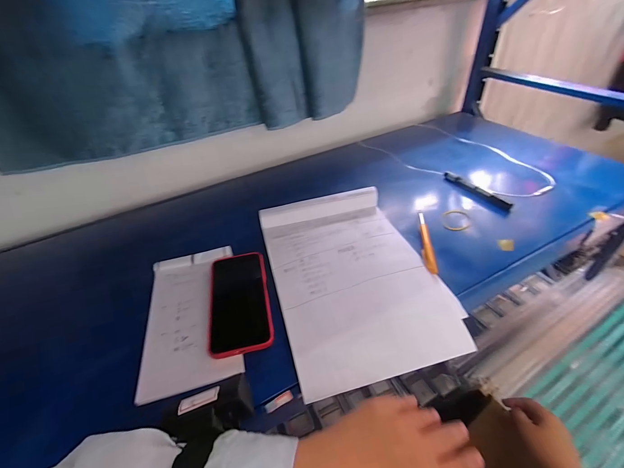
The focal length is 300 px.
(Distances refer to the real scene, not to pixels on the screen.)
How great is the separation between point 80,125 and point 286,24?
0.418m

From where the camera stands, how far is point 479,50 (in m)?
0.840

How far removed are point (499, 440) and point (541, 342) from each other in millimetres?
274

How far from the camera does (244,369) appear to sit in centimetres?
34.7

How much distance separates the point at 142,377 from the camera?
13.41 inches

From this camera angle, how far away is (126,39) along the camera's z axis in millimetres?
468

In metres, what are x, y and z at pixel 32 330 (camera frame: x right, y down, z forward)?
(-0.579, 0.201, 0.623)

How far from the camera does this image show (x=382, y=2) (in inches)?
29.95

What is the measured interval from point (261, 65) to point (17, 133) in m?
0.434

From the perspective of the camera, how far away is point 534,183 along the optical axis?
2.063ft

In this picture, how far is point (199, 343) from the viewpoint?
374mm

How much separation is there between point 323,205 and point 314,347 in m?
0.259

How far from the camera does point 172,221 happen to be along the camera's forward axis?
643 mm

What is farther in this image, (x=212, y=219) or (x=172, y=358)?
(x=212, y=219)

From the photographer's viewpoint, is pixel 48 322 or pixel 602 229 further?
pixel 48 322

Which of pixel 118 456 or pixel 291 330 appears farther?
pixel 291 330

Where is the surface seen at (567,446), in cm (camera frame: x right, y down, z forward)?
(35.1, 29.1, 41.2)

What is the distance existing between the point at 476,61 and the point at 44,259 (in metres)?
1.209

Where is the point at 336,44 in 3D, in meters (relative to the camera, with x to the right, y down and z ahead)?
(0.049, -0.388, 0.616)

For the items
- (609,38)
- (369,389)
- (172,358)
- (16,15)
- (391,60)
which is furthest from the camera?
(609,38)

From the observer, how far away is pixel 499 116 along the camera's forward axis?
3.415 ft

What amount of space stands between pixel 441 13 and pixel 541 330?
2.648 ft

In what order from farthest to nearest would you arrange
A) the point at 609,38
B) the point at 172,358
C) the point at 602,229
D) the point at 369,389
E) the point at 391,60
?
the point at 609,38
the point at 391,60
the point at 369,389
the point at 602,229
the point at 172,358
